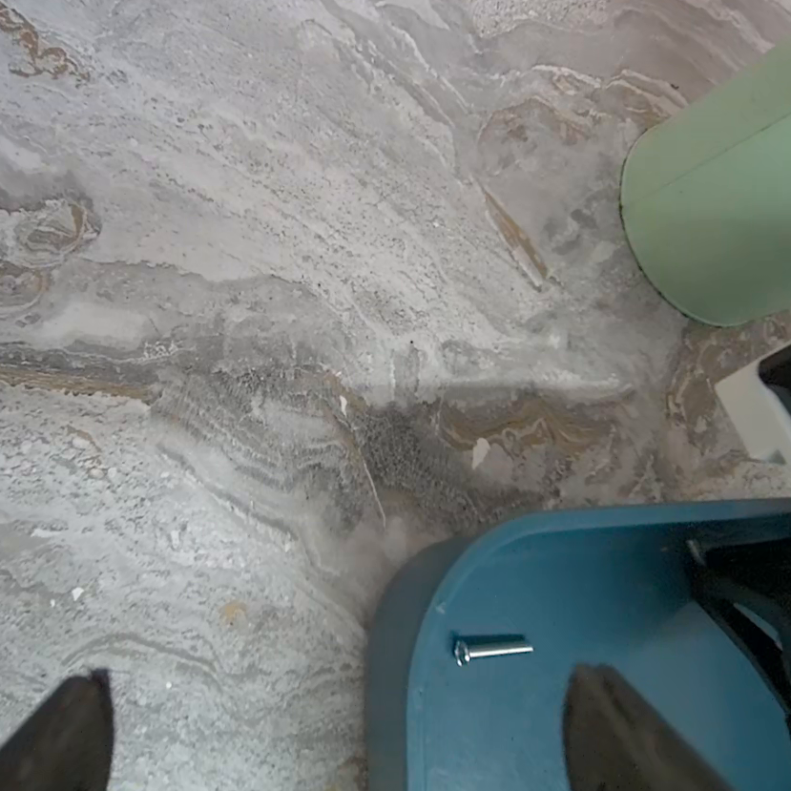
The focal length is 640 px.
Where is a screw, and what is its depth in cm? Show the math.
Position in the image: (498, 643)
Opposite edges: (453, 651), (531, 646)
Size in pixels = √((531 - 453)² + (651 - 646)²) = 78 px
Actual size ≈ 3.0 cm
Distance from the camera = focal length · actual size / size in pixels = 640 · 3.0 / 78 = 24.6 cm
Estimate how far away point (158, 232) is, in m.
0.240
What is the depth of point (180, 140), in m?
0.250
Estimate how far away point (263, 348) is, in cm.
24.4
